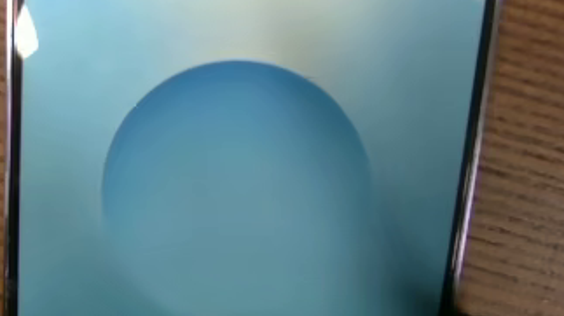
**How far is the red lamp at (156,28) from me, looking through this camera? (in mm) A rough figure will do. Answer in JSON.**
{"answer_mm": null}

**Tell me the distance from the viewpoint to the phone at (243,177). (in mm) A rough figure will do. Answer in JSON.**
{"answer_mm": 87}

